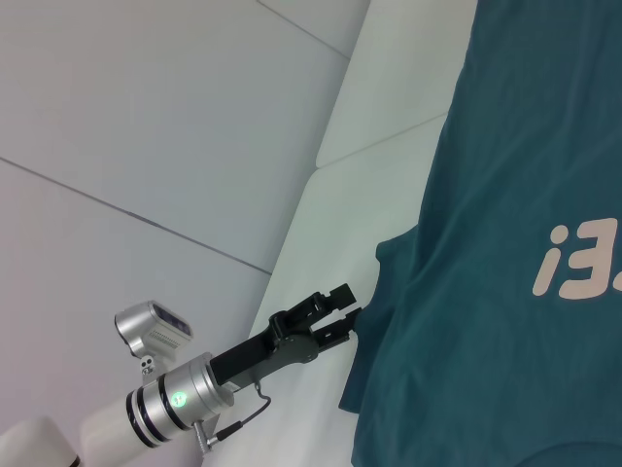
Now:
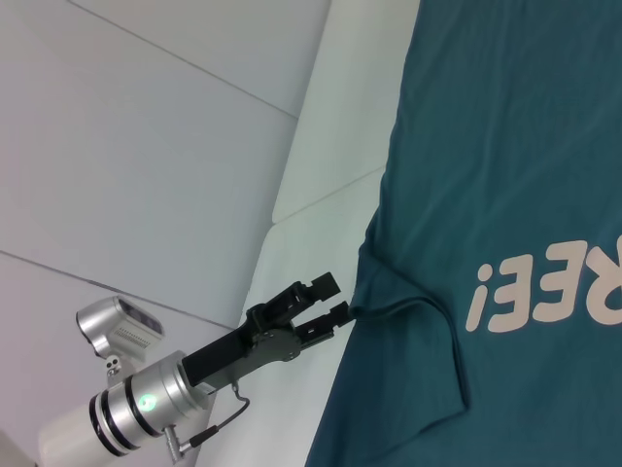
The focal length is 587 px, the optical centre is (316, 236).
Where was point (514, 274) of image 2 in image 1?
[594, 239]
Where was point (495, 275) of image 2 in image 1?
[571, 238]
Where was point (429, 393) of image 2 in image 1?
[484, 356]
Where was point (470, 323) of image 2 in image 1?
[538, 287]
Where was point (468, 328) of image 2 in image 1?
[535, 292]
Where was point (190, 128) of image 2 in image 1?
[238, 63]
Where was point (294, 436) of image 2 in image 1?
[332, 384]
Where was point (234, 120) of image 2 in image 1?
[284, 56]
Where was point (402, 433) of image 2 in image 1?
[452, 393]
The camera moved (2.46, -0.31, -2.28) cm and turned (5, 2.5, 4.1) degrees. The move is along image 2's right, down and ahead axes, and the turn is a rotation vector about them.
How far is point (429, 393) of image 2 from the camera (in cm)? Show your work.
Same point in image 1: (484, 356)
Lens distortion: small
Without the rotation = (484, 356) rotated by (-5, -2.5, -4.1) degrees = (470, 397)
Disparity in x = 470 - 429 = 41 px
Pixels from centre = 470 - 316 = 154 px
Depth = (focal length * move right - pixels from centre * move ahead) / disparity = (587 * 2.46 - 154 * (-2.28)) / 41 = (1444.02 - (-351.12)) / 41 = 1795.14 / 41 = 43.8 cm
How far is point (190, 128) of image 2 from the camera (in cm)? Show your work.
Same point in image 1: (238, 63)
Lens distortion: small
Without the rotation = (238, 63) rotated by (-5, -2.5, -4.1) degrees = (203, 123)
Disparity in x = 203 - 190 = 13 px
Pixels from centre = 203 - 316 = -113 px
Depth = (focal length * move right - pixels from centre * move ahead) / disparity = (587 * 2.46 - (-113) * (-2.28)) / 13 = (1444.02 - 257.64) / 13 = 1186.38 / 13 = 91.3 cm
